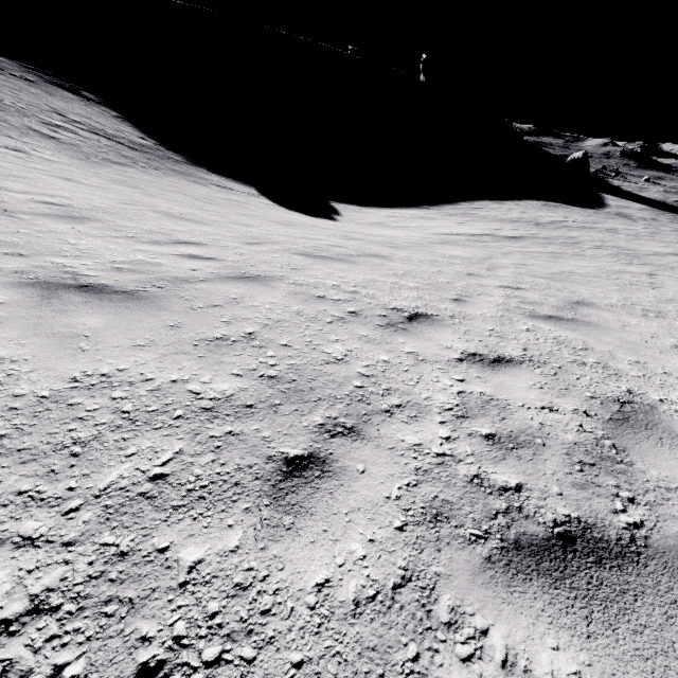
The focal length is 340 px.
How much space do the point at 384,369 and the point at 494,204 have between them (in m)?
34.8

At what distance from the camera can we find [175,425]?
1.90 metres

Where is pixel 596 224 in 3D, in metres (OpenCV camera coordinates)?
(19.84, -8.84, 26.08)

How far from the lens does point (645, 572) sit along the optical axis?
1.54m

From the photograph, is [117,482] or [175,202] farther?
[175,202]

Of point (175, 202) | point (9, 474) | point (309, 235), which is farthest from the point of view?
point (175, 202)

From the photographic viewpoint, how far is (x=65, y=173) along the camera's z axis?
10.5m

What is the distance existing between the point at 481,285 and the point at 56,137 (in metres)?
21.7

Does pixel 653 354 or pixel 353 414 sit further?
pixel 653 354

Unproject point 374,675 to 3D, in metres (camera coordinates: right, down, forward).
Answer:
(0.11, 1.08, 1.09)

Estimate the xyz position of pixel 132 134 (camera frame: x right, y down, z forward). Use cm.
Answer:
(-1505, -1498, 2477)

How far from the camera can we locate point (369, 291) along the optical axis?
15.7ft

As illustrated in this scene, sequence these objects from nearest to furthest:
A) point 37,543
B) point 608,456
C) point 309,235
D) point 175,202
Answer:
1. point 37,543
2. point 608,456
3. point 309,235
4. point 175,202

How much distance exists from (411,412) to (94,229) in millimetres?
5972

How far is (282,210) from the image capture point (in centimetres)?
1758

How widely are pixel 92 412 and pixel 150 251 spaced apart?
3609 mm

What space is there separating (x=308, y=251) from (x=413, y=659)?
656cm

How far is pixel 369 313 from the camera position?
397cm

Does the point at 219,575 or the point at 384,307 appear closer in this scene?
the point at 219,575

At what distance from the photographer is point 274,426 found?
6.68 ft

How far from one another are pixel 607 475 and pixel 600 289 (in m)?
7.36

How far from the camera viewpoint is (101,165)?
585 inches

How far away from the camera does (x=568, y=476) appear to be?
2.04m
